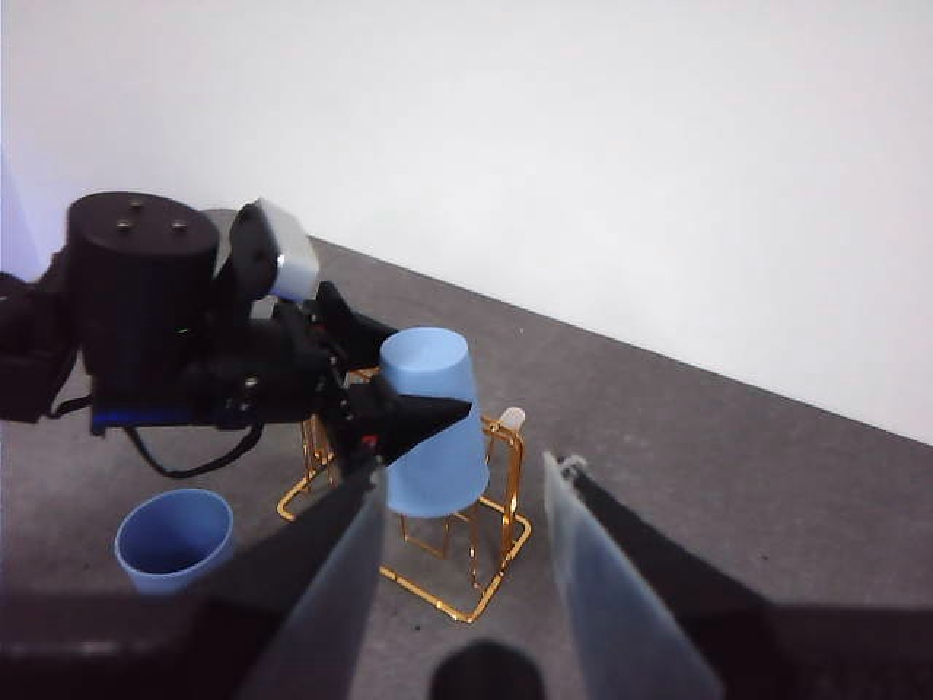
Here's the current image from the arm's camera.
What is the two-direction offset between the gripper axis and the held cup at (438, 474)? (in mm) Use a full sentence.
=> To center the held cup at (438, 474) on the tool axis, the gripper moves 25 mm to the left and 159 mm down.
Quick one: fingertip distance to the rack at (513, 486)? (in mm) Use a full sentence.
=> The distance separating the rack at (513, 486) from the fingertips is 426 mm.
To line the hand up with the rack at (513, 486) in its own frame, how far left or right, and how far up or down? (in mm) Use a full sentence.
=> Aligning the claw with the rack at (513, 486) in the gripper's own frame takes 31 mm to the right and 234 mm down.
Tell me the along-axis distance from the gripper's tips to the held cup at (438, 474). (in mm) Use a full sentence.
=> In the pointing direction, the distance still to close between the jaws and the held cup at (438, 474) is 253 mm.
